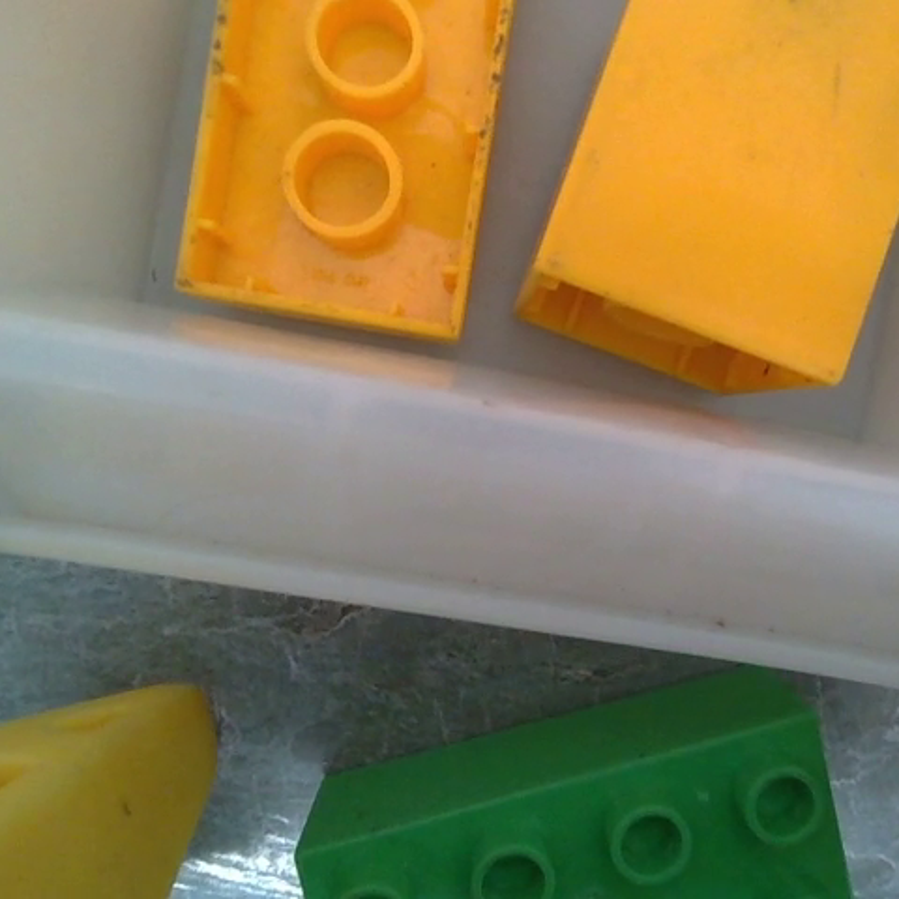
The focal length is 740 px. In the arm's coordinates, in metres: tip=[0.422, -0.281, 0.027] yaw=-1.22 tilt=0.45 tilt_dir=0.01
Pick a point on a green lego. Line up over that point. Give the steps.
Green lego: pixel (491, 825)
Spot straight below the gripper: (547, 724)
Offset right in the image ≈ -0.008 m
Offset up in the image ≈ -0.007 m
Image right, in the arm's axes = (cos(yaw), sin(yaw)) = (cos(-1.22), sin(-1.22)) = (0.344, -0.939)
Image up, in the arm's axes = (-sin(yaw), cos(yaw)) = (0.939, 0.344)
Move = offset right · image right + offset up · image up = -0.008 · (0.344, -0.939) + (-0.007) · (0.939, 0.344) = (-0.009, 0.005) m
Target = tip + move = (0.422, -0.281) + (-0.009, 0.005) = (0.413, -0.276) m
Distance to move = √((-0.009)² + 0.005²) = 0.010 m
Lined up before moving (within 0.02 m)? 0.010 < 0.02, so yes
